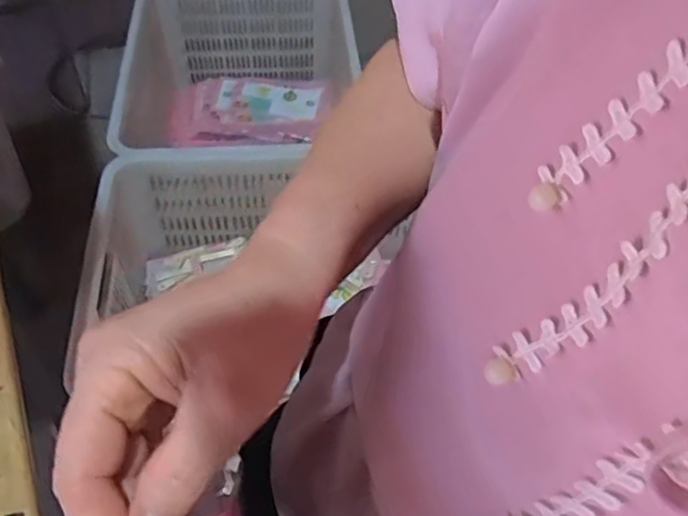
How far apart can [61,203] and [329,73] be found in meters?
0.713

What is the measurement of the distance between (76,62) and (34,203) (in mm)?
421

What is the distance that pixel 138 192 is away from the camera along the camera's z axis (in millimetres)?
1020

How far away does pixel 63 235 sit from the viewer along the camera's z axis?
1.375m

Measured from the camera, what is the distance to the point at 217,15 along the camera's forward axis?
1.407 metres

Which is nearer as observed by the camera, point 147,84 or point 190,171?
point 190,171

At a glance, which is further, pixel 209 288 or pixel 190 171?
pixel 190 171

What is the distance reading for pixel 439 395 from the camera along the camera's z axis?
267mm

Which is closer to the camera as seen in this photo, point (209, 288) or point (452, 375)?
point (209, 288)

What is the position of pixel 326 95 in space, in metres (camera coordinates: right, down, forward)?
(-0.044, -0.396, 1.541)

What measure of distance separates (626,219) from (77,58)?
162.9 centimetres

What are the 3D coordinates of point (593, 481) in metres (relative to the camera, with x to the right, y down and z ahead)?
(0.078, 0.070, 0.198)

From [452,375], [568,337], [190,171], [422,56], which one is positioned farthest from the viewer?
[190,171]

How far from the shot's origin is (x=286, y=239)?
261mm

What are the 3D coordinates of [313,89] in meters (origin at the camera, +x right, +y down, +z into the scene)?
(-0.075, -0.409, 1.539)

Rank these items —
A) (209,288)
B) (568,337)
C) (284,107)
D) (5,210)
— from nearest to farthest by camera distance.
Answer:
(568,337)
(209,288)
(5,210)
(284,107)

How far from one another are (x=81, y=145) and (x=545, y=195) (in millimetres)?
1427

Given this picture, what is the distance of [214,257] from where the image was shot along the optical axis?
1.108 m

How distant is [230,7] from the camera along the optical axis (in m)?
1.401

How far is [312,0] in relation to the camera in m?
1.434

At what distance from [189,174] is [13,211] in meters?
0.537

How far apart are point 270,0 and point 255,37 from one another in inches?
4.27

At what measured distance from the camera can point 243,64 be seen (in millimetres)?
1536
